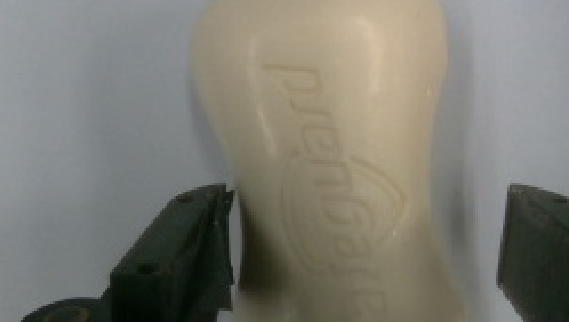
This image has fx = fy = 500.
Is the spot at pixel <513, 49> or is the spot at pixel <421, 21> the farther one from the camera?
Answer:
The spot at pixel <513, 49>
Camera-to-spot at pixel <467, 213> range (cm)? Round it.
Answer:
12 centimetres
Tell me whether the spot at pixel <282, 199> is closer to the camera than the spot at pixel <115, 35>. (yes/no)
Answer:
Yes
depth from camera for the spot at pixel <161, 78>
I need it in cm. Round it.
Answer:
12 centimetres
